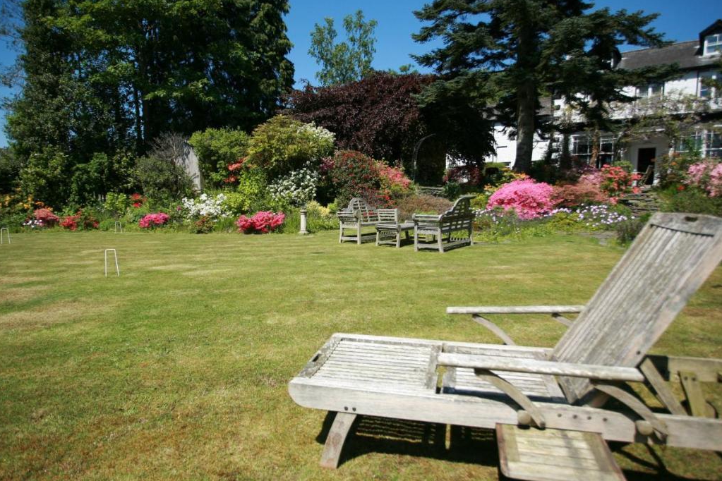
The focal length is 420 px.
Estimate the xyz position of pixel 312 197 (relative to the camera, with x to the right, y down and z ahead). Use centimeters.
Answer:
(-212, -188, 1857)

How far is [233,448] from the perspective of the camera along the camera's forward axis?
9.45 ft

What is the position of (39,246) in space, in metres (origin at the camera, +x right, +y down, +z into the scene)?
(-10.10, 0.20, 13.36)

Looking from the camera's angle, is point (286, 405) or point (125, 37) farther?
point (125, 37)

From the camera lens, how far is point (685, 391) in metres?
2.84

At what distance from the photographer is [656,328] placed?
2.23m

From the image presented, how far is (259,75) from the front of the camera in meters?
28.7

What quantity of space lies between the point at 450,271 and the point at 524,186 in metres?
8.82

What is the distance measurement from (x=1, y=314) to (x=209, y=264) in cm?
407

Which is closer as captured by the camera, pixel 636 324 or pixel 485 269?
pixel 636 324

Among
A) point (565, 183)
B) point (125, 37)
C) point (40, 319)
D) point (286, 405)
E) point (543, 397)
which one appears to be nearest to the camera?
point (543, 397)

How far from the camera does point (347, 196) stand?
17.8 meters

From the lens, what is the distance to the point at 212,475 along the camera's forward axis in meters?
2.62

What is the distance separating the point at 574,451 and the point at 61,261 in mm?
11807

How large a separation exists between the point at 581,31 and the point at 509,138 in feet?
32.2

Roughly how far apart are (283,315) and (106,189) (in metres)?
22.4

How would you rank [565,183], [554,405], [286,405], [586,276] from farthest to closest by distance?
[565,183]
[586,276]
[286,405]
[554,405]

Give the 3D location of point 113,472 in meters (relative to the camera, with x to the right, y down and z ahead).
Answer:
(-1.57, 1.48, 2.66)

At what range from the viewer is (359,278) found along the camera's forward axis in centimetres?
782

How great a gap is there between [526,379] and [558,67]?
55.0 ft

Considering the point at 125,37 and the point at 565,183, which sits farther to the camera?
the point at 125,37

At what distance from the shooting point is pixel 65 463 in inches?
108

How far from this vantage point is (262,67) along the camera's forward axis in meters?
29.0
